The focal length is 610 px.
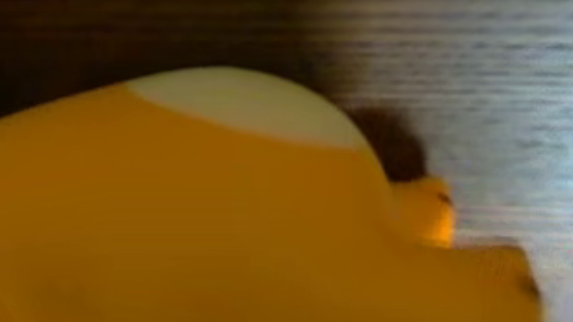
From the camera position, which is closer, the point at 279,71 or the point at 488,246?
the point at 279,71

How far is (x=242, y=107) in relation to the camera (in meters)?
0.08

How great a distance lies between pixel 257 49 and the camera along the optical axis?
10.3 cm

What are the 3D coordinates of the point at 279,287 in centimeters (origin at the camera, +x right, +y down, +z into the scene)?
(-0.1, 1.4, 6.9)

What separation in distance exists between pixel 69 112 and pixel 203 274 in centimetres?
3.1

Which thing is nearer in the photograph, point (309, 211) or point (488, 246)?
point (309, 211)

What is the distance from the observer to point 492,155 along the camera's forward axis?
0.12 metres

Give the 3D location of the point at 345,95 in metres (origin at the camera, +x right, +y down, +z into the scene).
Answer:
(0.010, -0.012, 0.108)

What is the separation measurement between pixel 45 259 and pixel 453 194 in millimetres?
81

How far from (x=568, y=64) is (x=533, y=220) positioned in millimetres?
37

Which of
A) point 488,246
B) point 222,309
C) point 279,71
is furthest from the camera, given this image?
point 488,246

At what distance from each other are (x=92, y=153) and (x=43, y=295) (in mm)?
18

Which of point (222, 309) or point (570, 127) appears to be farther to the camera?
point (570, 127)

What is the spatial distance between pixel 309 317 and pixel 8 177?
4.2cm

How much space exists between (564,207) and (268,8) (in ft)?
0.23

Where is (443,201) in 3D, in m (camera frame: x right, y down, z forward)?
(0.028, 0.007, 0.113)

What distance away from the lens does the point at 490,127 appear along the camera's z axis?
0.11 metres

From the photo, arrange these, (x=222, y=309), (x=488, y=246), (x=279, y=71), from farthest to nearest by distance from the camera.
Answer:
1. (x=488, y=246)
2. (x=279, y=71)
3. (x=222, y=309)

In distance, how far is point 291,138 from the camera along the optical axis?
0.08 metres

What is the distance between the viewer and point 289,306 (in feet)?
0.23

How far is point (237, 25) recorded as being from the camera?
101mm

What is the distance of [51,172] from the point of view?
0.07 m

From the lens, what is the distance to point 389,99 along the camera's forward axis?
0.356 feet
